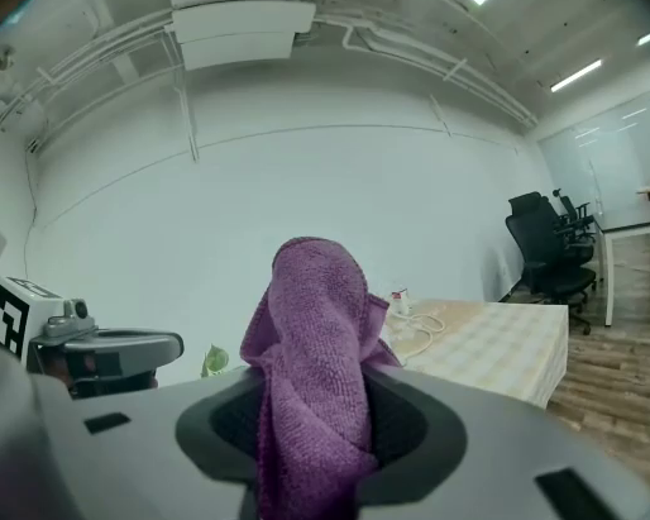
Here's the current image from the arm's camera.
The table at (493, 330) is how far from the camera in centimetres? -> 43.2 cm
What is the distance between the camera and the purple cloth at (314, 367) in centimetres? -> 7.5 cm
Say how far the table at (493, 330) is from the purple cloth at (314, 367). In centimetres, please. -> 63.4 cm
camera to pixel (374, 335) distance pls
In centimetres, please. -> 10.1 cm
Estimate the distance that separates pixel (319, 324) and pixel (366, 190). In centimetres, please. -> 149.1 cm
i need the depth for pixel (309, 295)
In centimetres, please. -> 9.0 cm
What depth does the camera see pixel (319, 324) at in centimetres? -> 8.4 cm
